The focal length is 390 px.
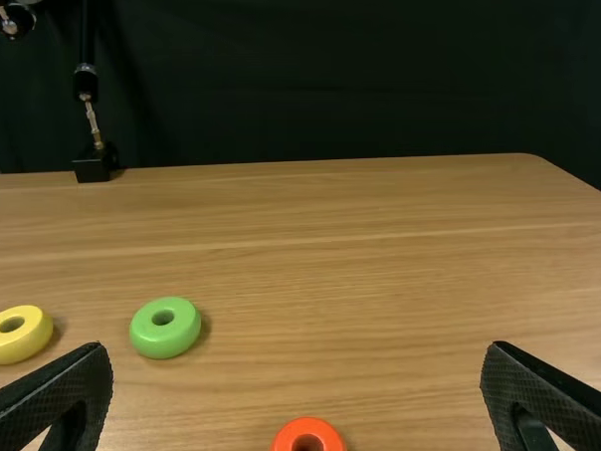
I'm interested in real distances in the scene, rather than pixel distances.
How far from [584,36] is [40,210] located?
0.86 m

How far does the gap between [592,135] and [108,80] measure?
868 millimetres

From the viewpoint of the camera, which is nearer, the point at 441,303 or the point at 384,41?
the point at 441,303

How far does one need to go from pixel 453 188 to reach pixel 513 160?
16.4cm

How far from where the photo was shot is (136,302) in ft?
1.11

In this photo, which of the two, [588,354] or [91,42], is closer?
[588,354]

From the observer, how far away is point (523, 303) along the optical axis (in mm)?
338

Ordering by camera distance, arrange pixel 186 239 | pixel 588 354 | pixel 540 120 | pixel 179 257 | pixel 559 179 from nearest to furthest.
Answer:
pixel 588 354, pixel 179 257, pixel 186 239, pixel 559 179, pixel 540 120

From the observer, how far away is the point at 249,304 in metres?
0.34

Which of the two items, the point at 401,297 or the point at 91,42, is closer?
the point at 401,297

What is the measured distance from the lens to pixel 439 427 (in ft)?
0.79

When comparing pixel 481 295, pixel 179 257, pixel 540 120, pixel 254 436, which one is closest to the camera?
pixel 254 436

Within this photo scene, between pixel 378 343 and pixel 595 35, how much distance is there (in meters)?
0.67

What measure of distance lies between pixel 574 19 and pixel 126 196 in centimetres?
73.9

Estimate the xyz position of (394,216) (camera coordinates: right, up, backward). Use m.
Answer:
(0.113, 0.011, -0.469)

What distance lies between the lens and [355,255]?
0.40 m

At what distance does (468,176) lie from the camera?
568 millimetres

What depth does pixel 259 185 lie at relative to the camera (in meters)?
0.54

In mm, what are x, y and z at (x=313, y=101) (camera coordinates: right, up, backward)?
(23, 215, -666)

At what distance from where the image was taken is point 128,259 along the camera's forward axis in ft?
1.29

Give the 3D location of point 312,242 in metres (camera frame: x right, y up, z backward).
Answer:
(0.013, -0.018, -0.421)

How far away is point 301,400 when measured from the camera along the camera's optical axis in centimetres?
25.7
